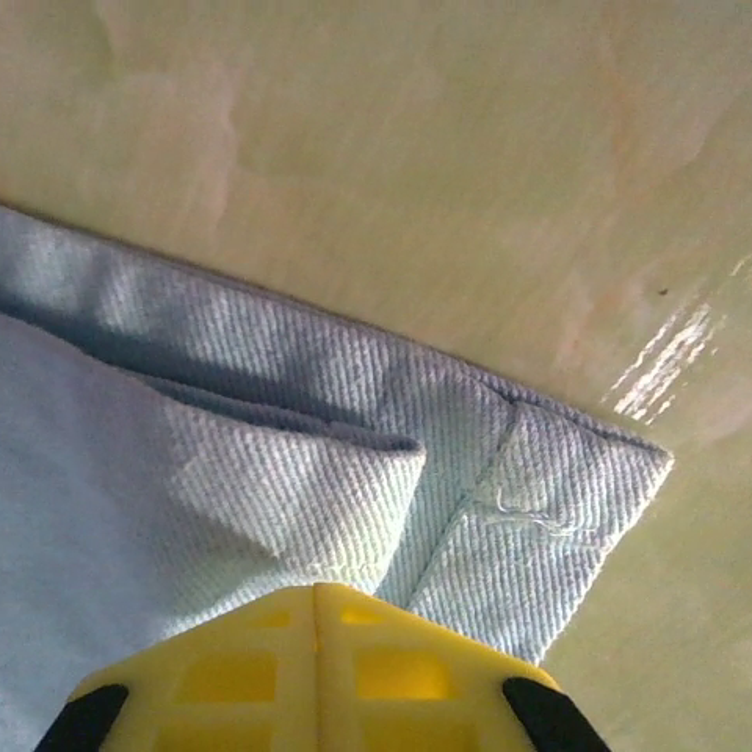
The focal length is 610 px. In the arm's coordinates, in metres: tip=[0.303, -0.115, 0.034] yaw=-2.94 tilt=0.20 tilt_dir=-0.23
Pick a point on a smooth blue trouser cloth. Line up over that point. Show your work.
Smooth blue trouser cloth: pixel (492, 541)
Spot straight below the gripper: (321, 589)
Offset right in the image ≈ 0.029 m
Offset up in the image ≈ 0.001 m
Image right, in the arm's axes = (cos(yaw), sin(yaw)) = (cos(-2.94), sin(-2.94)) = (-0.980, -0.200)
Image up, in the arm's axes = (-sin(yaw), cos(yaw)) = (0.200, -0.980)
Move = offset right · image right + offset up · image up = 0.029 · (-0.980, -0.200) + 0.001 · (0.200, -0.980) = (-0.028, -0.007) m
Goal = tip + move = (0.303, -0.115) + (-0.028, -0.007) = (0.275, -0.122) m
Length of the move = √((-0.028)² + (-0.007)²) = 0.029 m
Lined up already (within 0.02 m)? 0.029 ≥ 0.02, so no
